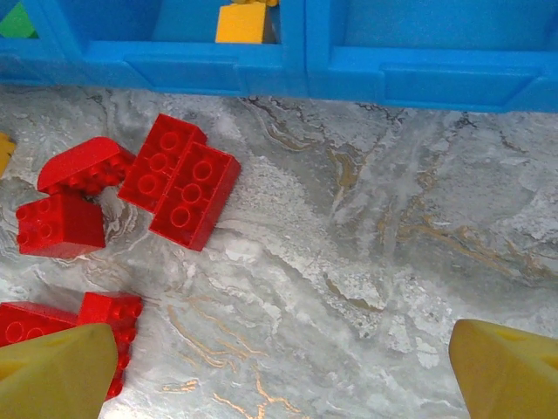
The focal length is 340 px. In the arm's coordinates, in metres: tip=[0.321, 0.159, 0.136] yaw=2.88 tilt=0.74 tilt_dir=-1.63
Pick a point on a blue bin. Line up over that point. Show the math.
Blue bin: at (155, 45)
Spot straight below the gripper: (319, 321)
Gap right in the picture ≈ -0.085 m
Gap up in the picture ≈ 0.160 m
Picture right, in the arm's axes = (cos(yaw), sin(yaw)) = (cos(2.88), sin(2.88)) = (-0.966, 0.259)
Picture up, in the arm's axes = (-sin(yaw), cos(yaw)) = (-0.259, -0.966)
Move = gap right × picture right + gap up × picture up = -0.085 × (-0.966, 0.259) + 0.160 × (-0.259, -0.966) = (0.041, -0.177) m
Goal = tip + move = (0.321, 0.159) + (0.041, -0.177) = (0.362, -0.018) m
Length of the move = √(0.041² + (-0.177)²) = 0.182 m
Lined up to begin with (within 0.02 m)? 0.182 ≥ 0.02, so no
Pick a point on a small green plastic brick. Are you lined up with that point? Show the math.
Small green plastic brick: at (16, 25)
Spot straight below the gripper: (319, 321)
Gap right in the picture ≈ -0.215 m
Gap up in the picture ≈ 0.216 m
Picture right, in the arm's axes = (cos(yaw), sin(yaw)) = (cos(2.88), sin(2.88)) = (-0.966, 0.259)
Picture up, in the arm's axes = (-sin(yaw), cos(yaw)) = (-0.259, -0.966)
Move = gap right × picture right + gap up × picture up = -0.215 × (-0.966, 0.259) + 0.216 × (-0.259, -0.966) = (0.152, -0.264) m
Goal = tip + move = (0.321, 0.159) + (0.152, -0.264) = (0.473, -0.105) m
Length of the move = √(0.152² + (-0.264)²) = 0.305 m
Lined up (within 0.02 m)? 0.305 ≥ 0.02, so no
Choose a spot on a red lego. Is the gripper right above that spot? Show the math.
Red lego: at (146, 182)
Spot straight below the gripper: (319, 321)
Gap right in the picture ≈ -0.107 m
Gap up in the picture ≈ 0.088 m
Picture right, in the arm's axes = (cos(yaw), sin(yaw)) = (cos(2.88), sin(2.88)) = (-0.966, 0.259)
Picture up, in the arm's axes = (-sin(yaw), cos(yaw)) = (-0.259, -0.966)
Move = gap right × picture right + gap up × picture up = -0.107 × (-0.966, 0.259) + 0.088 × (-0.259, -0.966) = (0.081, -0.113) m
Goal = tip + move = (0.321, 0.159) + (0.081, -0.113) = (0.402, 0.046) m
Length of the move = √(0.081² + (-0.113)²) = 0.139 m
Lined up (within 0.02 m)? 0.139 ≥ 0.02, so no
